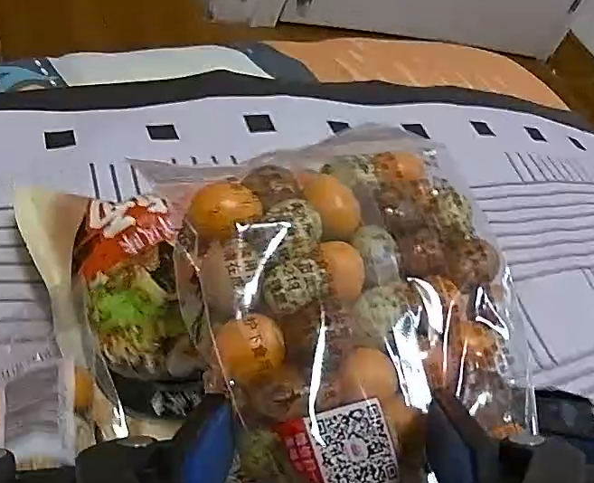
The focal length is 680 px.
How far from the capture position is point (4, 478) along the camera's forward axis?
0.087 meters

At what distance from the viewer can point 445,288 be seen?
0.158 metres

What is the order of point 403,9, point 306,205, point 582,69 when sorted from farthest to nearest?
point 582,69, point 403,9, point 306,205

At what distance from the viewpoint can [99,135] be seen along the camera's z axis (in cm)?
33.7

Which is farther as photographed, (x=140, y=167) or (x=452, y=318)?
(x=140, y=167)

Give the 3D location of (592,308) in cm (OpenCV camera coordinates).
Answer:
(17.0, 3.9, 36.4)

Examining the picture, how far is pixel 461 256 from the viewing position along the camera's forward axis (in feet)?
0.541

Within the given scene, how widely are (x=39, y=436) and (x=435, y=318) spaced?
11.6 cm

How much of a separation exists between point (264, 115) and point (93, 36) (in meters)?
0.859

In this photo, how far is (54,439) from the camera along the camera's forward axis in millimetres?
181

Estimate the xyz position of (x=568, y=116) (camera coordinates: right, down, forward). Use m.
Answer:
(0.229, -0.107, 0.535)

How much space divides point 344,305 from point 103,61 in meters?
0.319

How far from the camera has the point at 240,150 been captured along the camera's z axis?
354 millimetres

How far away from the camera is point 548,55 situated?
173.1 centimetres

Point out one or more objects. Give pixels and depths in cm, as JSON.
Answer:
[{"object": "burger-print pack", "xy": [121, 285], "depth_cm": 23.4}]

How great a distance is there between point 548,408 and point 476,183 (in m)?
0.163

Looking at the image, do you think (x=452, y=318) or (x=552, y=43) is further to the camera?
(x=552, y=43)

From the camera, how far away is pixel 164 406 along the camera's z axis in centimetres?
21.6
